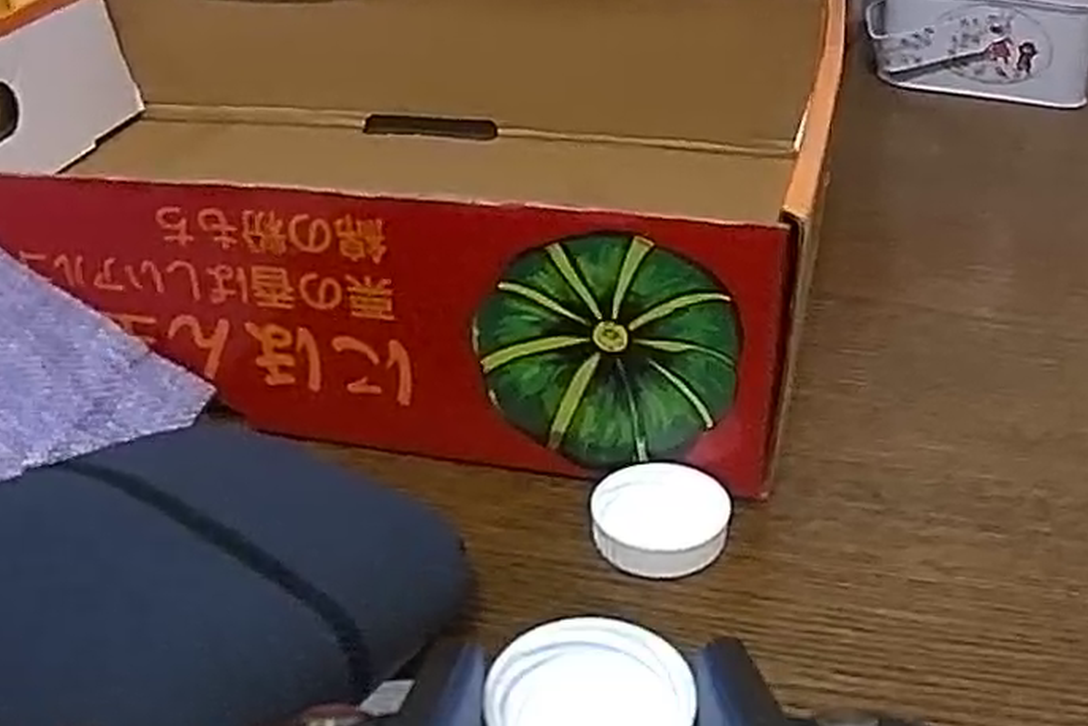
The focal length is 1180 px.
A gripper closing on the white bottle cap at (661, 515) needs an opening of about 3.0 cm.
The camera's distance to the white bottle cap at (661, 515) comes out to 25.2 cm.
